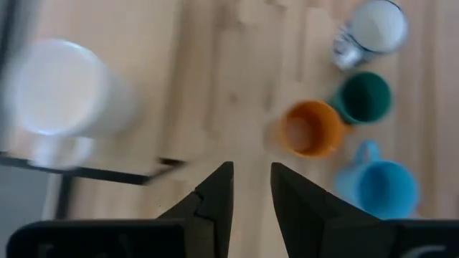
Q1. Is more or less of the white mug at pixel (74, 102) found on the photo's left half than on its right half?
A1. More.

Q2. If the light blue mug at pixel (376, 185) were moved to the other side of the white mug at pixel (74, 102), which way would it travel in the picture, left or right?
A2. Left.

Q3. If a tool sits on the right side of the dark green cup in the camera's view and pushes it sideways, will the dark green cup move away from the gripper?
A3. No.

Q4. Should a hand pushing the light blue mug at pixel (376, 185) toward the gripper rest on its left side, camera's view?
A4. No.

Q5. With y measured downward from the top of the image, whose center has the higher y number, the light blue mug at pixel (376, 185) or the dark green cup?
A5. The light blue mug.

Q6. Would the dark green cup need a longer hook than the white mug at pixel (74, 102) to pull it in to the camera?
A6. Yes.

